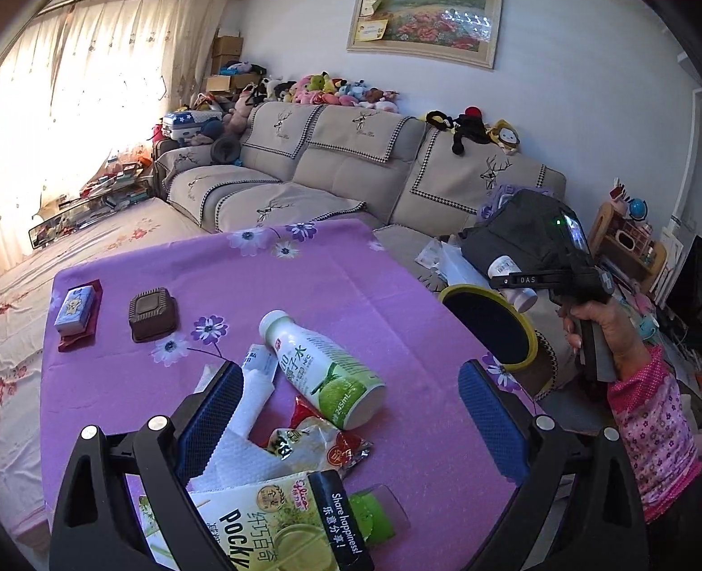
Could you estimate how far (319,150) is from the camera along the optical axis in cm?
156.1

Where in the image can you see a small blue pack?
(76,309)

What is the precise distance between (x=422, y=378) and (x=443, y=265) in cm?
59.6

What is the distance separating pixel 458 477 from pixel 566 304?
9.26 inches

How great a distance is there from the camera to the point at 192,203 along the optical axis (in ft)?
4.743

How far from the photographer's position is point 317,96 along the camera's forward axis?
1.573 meters

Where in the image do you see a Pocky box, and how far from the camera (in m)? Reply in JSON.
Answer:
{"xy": [283, 520], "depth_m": 0.118}

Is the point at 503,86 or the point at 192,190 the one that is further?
the point at 192,190

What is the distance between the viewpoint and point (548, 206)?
0.794m

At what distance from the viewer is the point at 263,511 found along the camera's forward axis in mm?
123

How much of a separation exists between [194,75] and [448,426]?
3.124 m

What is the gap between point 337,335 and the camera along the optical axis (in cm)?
34.0

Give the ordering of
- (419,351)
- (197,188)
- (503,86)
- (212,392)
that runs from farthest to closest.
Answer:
(197,188), (503,86), (419,351), (212,392)

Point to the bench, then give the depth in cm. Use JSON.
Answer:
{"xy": [350, 282], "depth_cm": 43.2}

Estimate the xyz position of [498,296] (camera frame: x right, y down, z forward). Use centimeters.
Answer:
(33.0, 2.4, 55.8)

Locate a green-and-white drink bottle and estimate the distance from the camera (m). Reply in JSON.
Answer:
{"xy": [323, 365], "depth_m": 0.228}

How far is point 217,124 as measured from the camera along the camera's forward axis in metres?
1.759

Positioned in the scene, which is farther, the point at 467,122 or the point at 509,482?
the point at 467,122

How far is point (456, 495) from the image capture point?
19.2 centimetres

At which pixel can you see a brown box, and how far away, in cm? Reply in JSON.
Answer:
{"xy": [152, 313], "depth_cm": 26.6}

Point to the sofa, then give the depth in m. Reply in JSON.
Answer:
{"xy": [341, 174], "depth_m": 1.479}

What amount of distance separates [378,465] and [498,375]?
0.687 ft

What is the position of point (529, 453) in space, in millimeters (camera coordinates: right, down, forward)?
(52, 48, 57)
